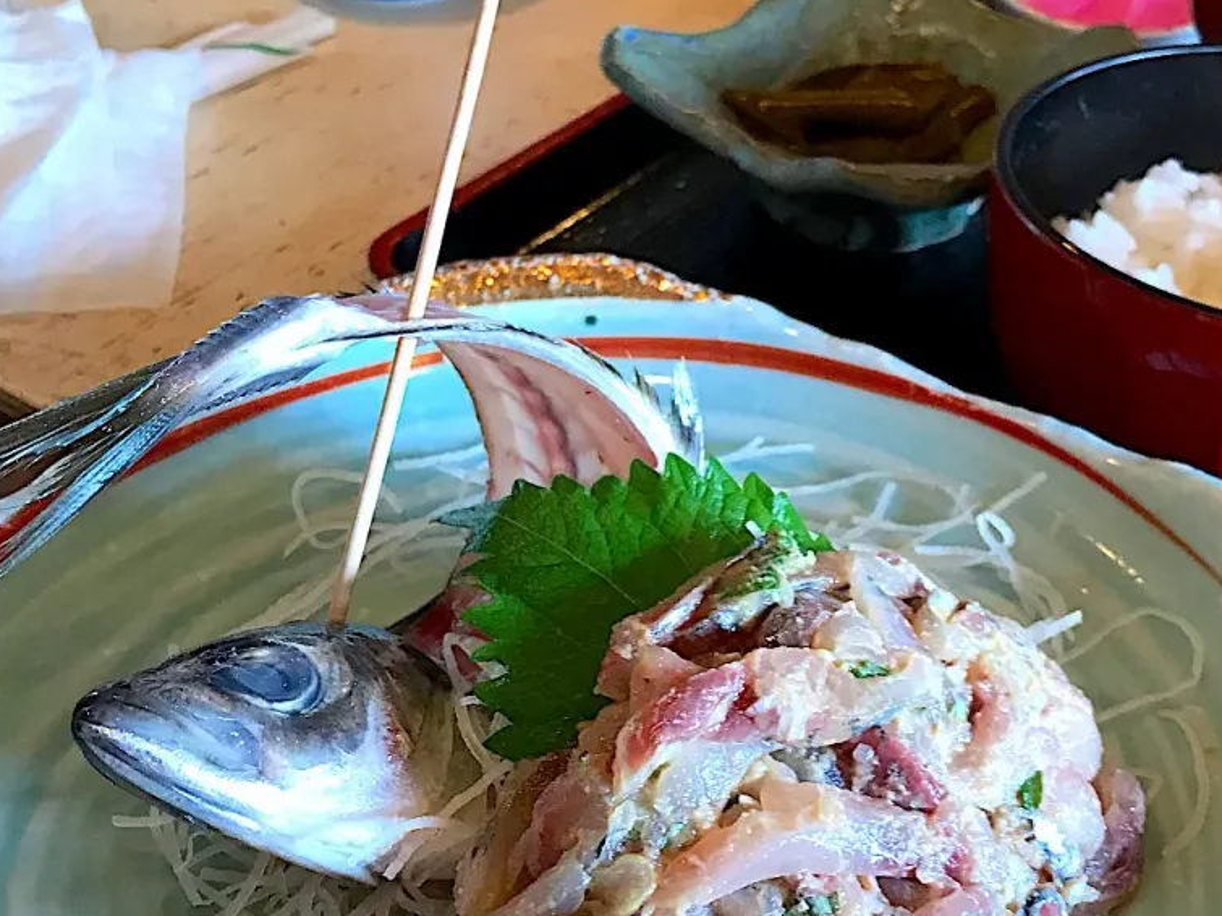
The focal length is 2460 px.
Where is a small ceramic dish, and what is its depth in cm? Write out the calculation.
Pixel: (831, 31)
Edge pixels: (615, 86), (1133, 44)
Apparent span = √((1133 - 615)² + (86 - 44)²) = 520 px
Physical span ≈ 13.7 cm
Depth = focal length · physical span / apparent span = 2460 · 13.7 / 520 = 64.8 cm
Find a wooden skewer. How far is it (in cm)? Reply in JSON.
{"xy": [421, 279], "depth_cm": 46.2}
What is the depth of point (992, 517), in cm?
49.2
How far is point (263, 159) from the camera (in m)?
0.67
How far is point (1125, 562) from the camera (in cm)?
48.1
